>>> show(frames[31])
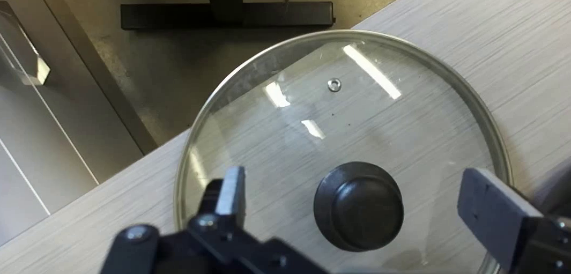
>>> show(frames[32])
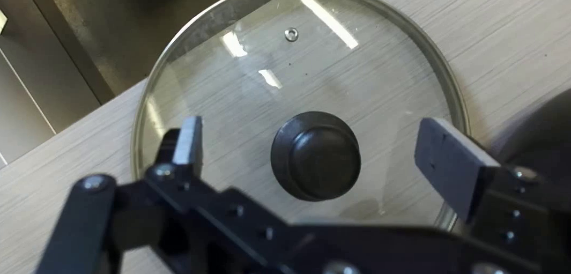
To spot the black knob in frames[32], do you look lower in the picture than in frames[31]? no
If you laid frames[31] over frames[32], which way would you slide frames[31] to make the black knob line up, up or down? up
